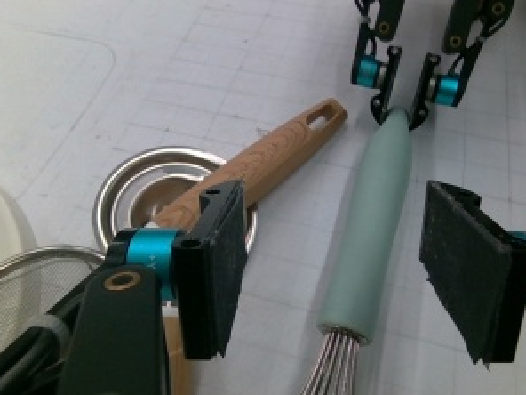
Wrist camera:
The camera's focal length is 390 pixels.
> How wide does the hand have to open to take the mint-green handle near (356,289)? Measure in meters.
0.021 m
